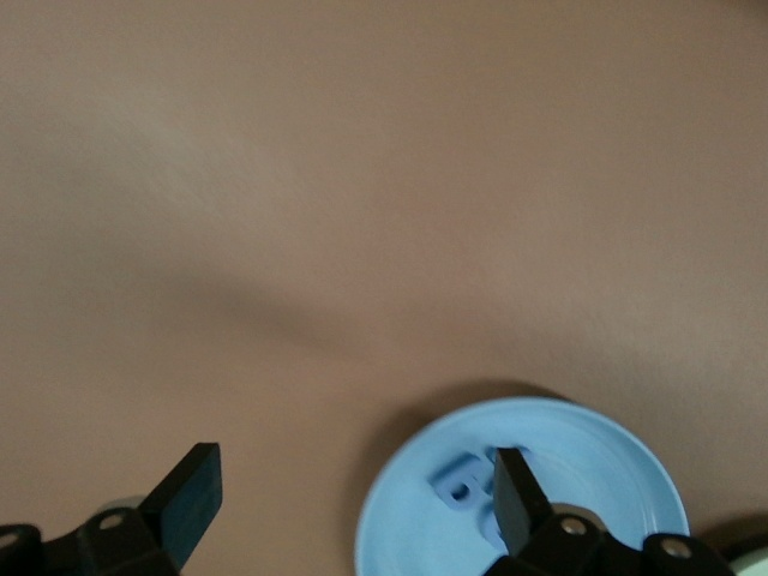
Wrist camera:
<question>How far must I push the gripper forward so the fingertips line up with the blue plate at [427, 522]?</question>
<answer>approx. 4.8 inches</answer>
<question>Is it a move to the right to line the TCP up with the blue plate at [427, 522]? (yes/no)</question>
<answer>yes</answer>
